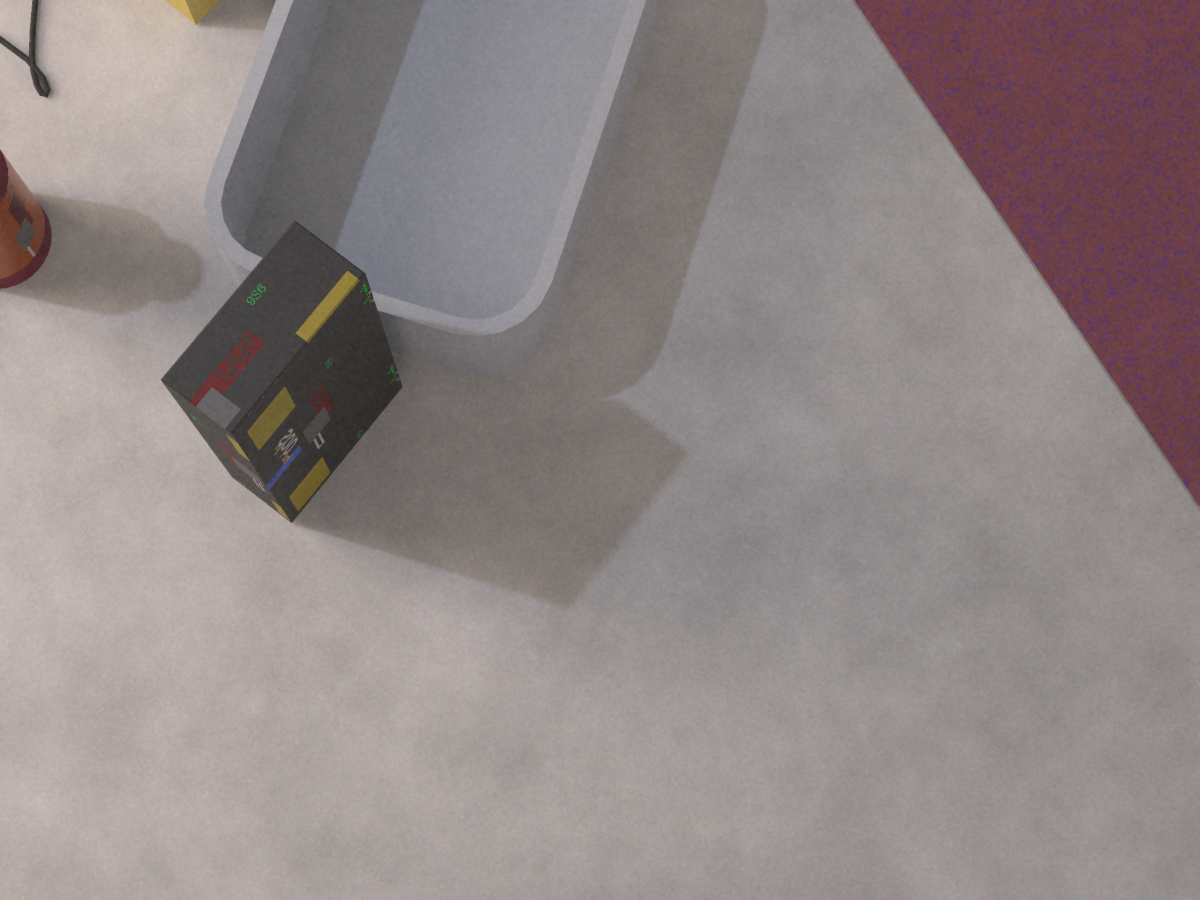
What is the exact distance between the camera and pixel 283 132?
1.122 metres

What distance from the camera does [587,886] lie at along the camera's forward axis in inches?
40.95

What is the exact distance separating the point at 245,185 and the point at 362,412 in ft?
0.421

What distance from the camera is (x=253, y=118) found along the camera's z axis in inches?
41.69

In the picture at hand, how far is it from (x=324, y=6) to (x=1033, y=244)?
110.3 centimetres

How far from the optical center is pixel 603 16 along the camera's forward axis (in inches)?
44.77

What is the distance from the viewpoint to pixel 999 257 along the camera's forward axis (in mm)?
1111

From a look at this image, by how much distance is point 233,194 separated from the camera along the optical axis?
106.5 cm

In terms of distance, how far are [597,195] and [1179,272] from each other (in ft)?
3.628

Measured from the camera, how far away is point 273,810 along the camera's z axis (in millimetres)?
1048

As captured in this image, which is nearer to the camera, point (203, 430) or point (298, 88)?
point (203, 430)

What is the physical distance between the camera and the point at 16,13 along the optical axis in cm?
114.0

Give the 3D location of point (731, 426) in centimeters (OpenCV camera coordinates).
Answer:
(6.5, -1.2, 109.1)

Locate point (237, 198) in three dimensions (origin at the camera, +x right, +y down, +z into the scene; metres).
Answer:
(-0.176, -0.122, 1.074)

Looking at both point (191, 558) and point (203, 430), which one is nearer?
point (203, 430)

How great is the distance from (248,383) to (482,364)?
0.632 ft

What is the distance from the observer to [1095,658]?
1.066 meters

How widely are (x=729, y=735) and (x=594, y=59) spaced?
35.0cm

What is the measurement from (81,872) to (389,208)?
1.167ft

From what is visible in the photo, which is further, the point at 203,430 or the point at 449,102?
the point at 449,102

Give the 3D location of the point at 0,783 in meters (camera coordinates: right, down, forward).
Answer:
(-0.284, 0.158, 1.050)
